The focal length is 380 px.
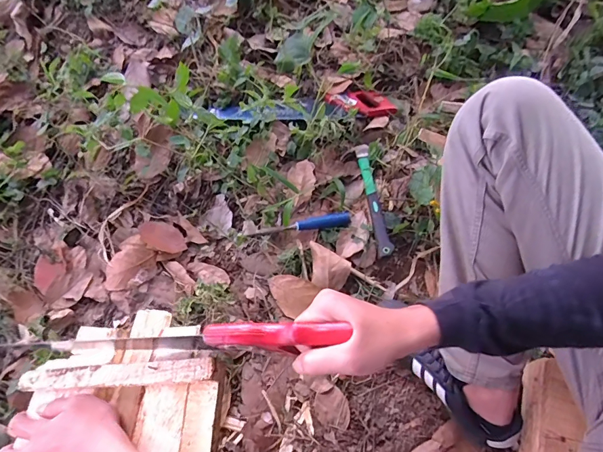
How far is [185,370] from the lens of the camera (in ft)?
1.33

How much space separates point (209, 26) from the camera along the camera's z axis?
97.7 centimetres

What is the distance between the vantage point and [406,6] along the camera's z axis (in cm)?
100.4

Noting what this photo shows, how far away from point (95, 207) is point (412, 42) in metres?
0.80

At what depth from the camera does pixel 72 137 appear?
0.83m

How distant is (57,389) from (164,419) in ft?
0.47

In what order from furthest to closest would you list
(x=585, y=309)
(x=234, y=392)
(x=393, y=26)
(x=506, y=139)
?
(x=393, y=26)
(x=234, y=392)
(x=506, y=139)
(x=585, y=309)

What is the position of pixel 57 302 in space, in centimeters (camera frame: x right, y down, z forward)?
(-44.5, 13.9, 69.1)

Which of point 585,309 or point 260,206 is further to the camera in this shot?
point 260,206

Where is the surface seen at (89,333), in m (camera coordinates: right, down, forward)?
(-0.271, 0.137, 0.485)

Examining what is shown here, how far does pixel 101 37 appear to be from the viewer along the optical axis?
0.98 m

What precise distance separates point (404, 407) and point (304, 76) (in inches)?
29.92

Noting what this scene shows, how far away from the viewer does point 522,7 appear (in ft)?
2.76

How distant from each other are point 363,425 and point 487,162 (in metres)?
0.46

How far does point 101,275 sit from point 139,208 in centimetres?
15.3

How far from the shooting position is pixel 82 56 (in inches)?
34.24

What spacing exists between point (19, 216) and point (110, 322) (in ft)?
1.07

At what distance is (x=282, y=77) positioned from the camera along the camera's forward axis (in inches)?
36.62

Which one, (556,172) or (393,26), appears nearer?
(556,172)

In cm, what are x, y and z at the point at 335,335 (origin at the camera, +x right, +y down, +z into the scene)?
(3.0, 9.6, 33.1)

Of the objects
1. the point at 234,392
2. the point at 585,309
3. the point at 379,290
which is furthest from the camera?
the point at 379,290

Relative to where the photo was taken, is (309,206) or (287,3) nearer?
(309,206)

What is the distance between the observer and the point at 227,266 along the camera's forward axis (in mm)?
744
